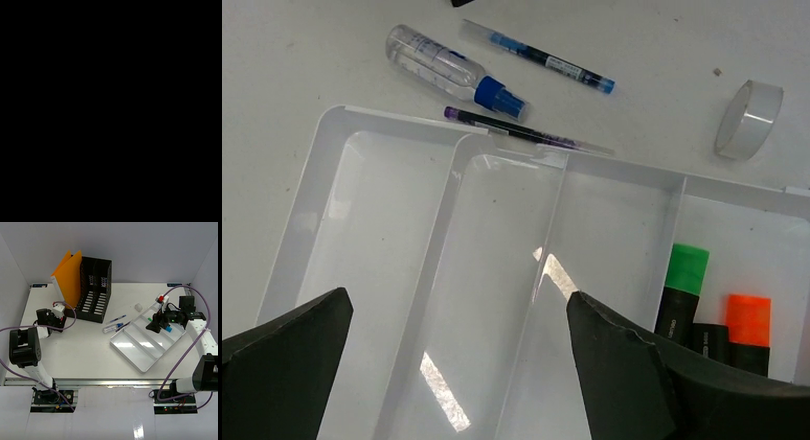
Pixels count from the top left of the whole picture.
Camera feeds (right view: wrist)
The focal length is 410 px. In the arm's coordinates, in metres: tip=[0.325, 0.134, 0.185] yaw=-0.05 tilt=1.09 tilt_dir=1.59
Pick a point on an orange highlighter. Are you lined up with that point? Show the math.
Orange highlighter: at (746, 328)
Spot straight below the gripper: (498, 321)
Error right in the picture ≈ 0.164 m
Error up in the picture ≈ -0.006 m
Picture right, in the arm's axes = (cos(yaw), sin(yaw)) = (cos(-0.05), sin(-0.05)) = (0.999, -0.050)
Picture up, in the arm's axes = (-sin(yaw), cos(yaw)) = (0.050, 0.999)
Move = error right * picture right + error up * picture up = 0.164 * (0.999, -0.050) + (-0.006) * (0.050, 0.999) = (0.164, -0.014) m
Goal = tip + move = (0.325, 0.134) + (0.164, -0.014) = (0.489, 0.120) m
Distance to move = sqrt(0.164^2 + (-0.014)^2) = 0.165 m
Lined up (within 0.02 m)? 0.165 >= 0.02, so no
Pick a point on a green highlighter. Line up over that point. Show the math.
Green highlighter: at (683, 293)
Spot straight below the gripper: (498, 321)
Error right in the picture ≈ 0.127 m
Error up in the picture ≈ 0.017 m
Picture right, in the arm's axes = (cos(yaw), sin(yaw)) = (cos(-0.05), sin(-0.05)) = (0.999, -0.050)
Picture up, in the arm's axes = (-sin(yaw), cos(yaw)) = (0.050, 0.999)
Move = error right * picture right + error up * picture up = 0.127 * (0.999, -0.050) + 0.017 * (0.050, 0.999) = (0.128, 0.011) m
Goal = tip + move = (0.325, 0.134) + (0.128, 0.011) = (0.453, 0.145) m
Distance to move = sqrt(0.128^2 + 0.011^2) = 0.128 m
Lined up before the move (within 0.02 m)? 0.128 >= 0.02, so no
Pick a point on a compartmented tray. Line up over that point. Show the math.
Compartmented tray: at (298, 251)
Spot straight below the gripper: (498, 321)
Error right in the picture ≈ -0.162 m
Error up in the picture ≈ 0.057 m
Picture right, in the arm's axes = (cos(yaw), sin(yaw)) = (cos(-0.05), sin(-0.05)) = (0.999, -0.050)
Picture up, in the arm's axes = (-sin(yaw), cos(yaw)) = (0.050, 0.999)
Move = error right * picture right + error up * picture up = -0.162 * (0.999, -0.050) + 0.057 * (0.050, 0.999) = (-0.159, 0.065) m
Goal = tip + move = (0.325, 0.134) + (-0.159, 0.065) = (0.166, 0.199) m
Distance to move = sqrt((-0.159)^2 + 0.065^2) = 0.172 m
Lined up before the move (within 0.02 m)? 0.172 >= 0.02, so no
